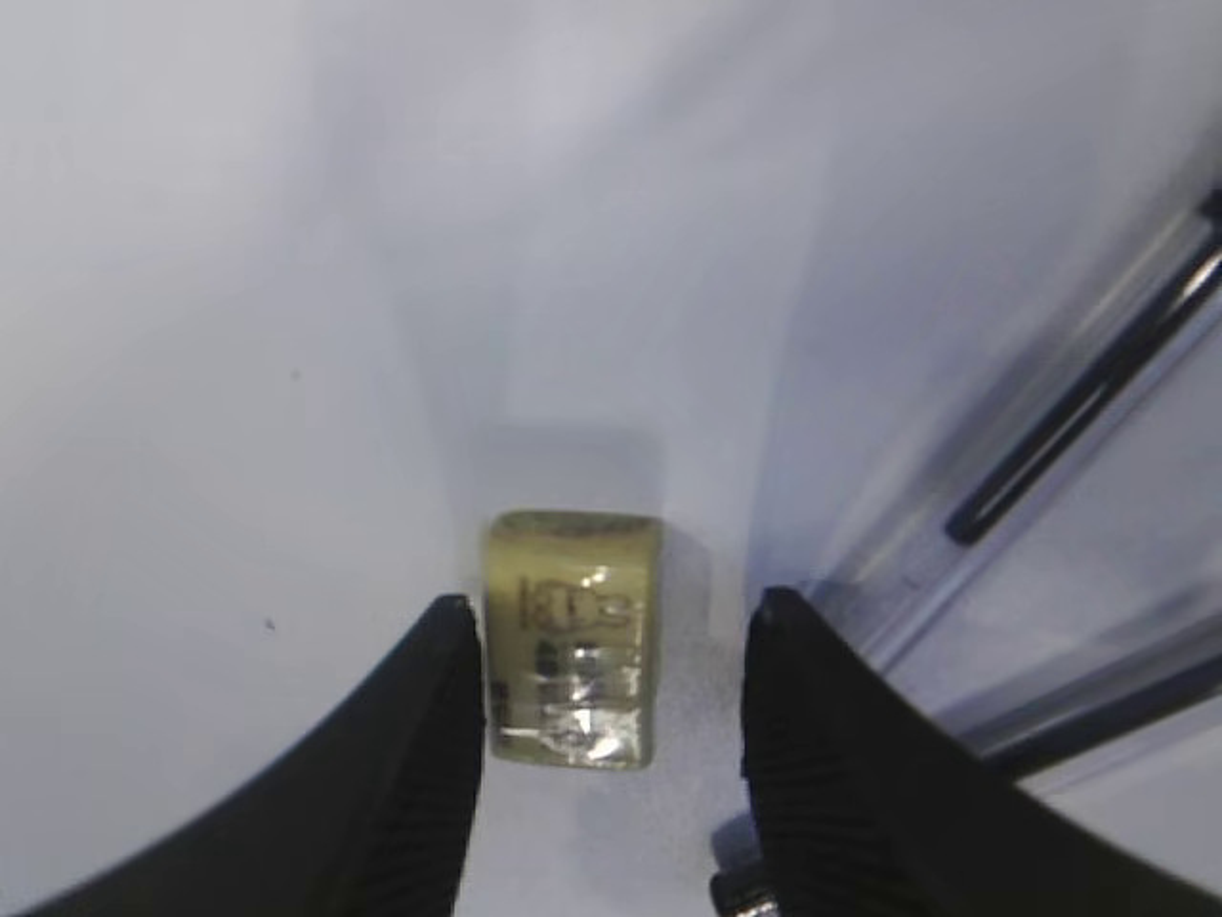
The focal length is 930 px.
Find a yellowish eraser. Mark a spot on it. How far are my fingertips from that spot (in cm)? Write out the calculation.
Where the fingertips would meet: pixel (606, 619), depth: about 12.1 cm
Yellowish eraser: pixel (569, 637), depth: about 11.8 cm
Forward = object depth - fingertip depth = 11.8 - 12.1 = -0.3 cm
Right of the fingertips: about -0.5 cm
Down from the fingertips: about 0.2 cm
Total distance = sqrt(forward^2 + right^2 + down^2) = sqrt((-0.3)^2 + (-0.5)^2 + 0.2^2) = 0.6 cm
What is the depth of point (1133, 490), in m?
0.115
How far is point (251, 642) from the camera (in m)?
0.141
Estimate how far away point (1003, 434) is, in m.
0.114
